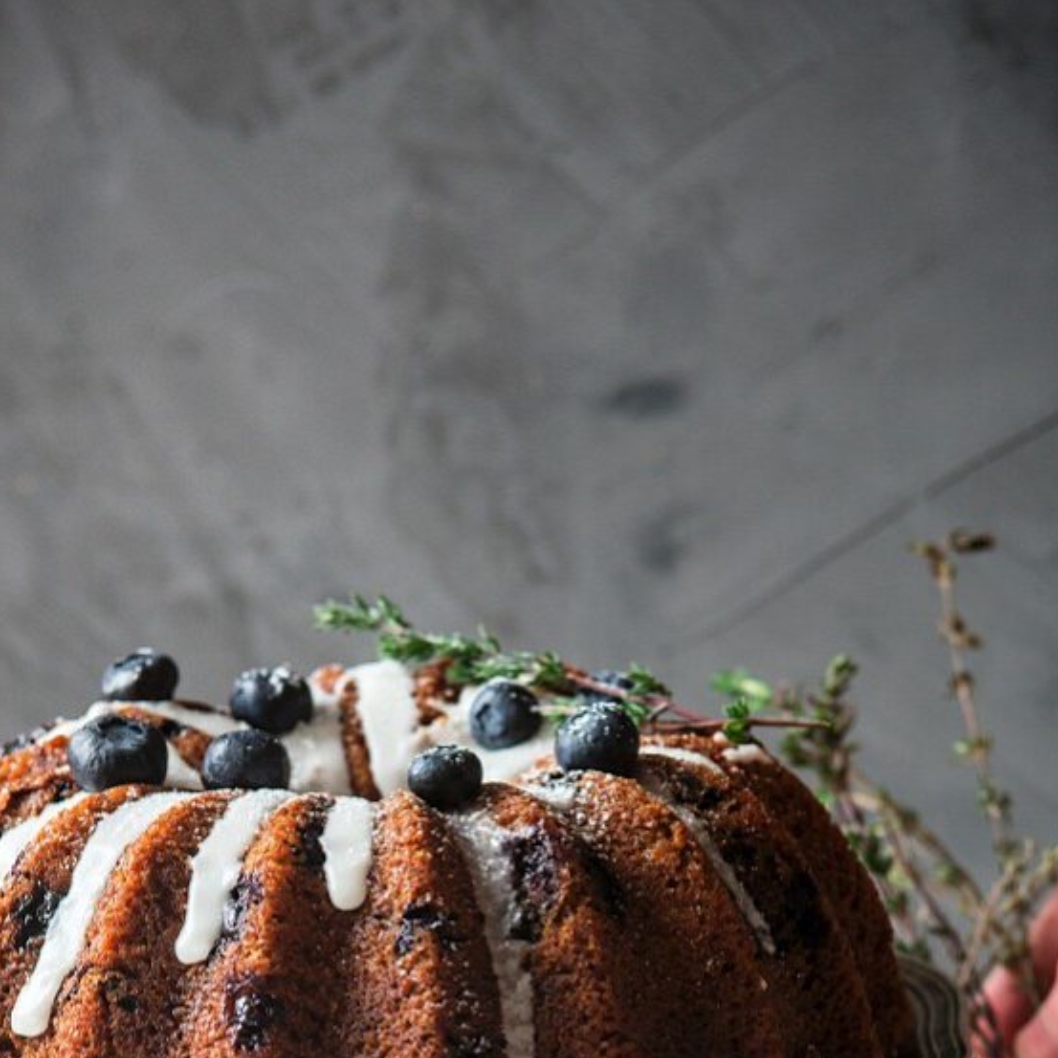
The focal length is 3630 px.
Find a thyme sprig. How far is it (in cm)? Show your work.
Pixel: (546, 670)
Edges: (312, 617), (802, 726)
Size in the image = sqrt((802 - 312)^2 + (726 - 617)^2) = 502 px
True size ≈ 10.7 cm
Depth = focal length * true size / size in the image = 3630 * 10.7 / 502 = 77.4 cm
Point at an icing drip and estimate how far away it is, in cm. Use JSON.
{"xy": [507, 974], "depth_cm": 72.8}
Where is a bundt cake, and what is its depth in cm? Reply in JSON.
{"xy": [383, 934], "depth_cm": 72.0}
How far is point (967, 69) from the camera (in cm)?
100.1
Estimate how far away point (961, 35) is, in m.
1.000
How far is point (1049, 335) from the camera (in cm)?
100.5
